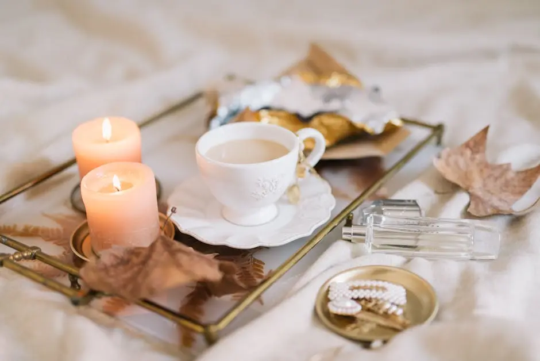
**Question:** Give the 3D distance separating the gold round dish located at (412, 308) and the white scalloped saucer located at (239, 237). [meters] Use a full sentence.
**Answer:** Going straight from the gold round dish located at (412, 308) to the white scalloped saucer located at (239, 237) covers 0.163 m.

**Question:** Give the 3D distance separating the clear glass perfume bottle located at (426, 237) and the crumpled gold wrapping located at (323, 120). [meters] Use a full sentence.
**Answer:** Going straight from the clear glass perfume bottle located at (426, 237) to the crumpled gold wrapping located at (323, 120) covers 0.213 m.

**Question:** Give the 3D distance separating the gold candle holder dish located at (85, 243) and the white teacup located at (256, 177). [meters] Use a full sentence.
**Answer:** Going straight from the gold candle holder dish located at (85, 243) to the white teacup located at (256, 177) covers 0.166 m.

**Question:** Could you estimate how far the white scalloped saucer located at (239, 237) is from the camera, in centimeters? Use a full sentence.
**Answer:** The camera is separated from the white scalloped saucer located at (239, 237) by 79.9 cm.

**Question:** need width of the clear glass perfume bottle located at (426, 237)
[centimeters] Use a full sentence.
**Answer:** A gripper closing on the clear glass perfume bottle located at (426, 237) needs an opening of about 3.3 cm.

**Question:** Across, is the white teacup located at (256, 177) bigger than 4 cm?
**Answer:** yep

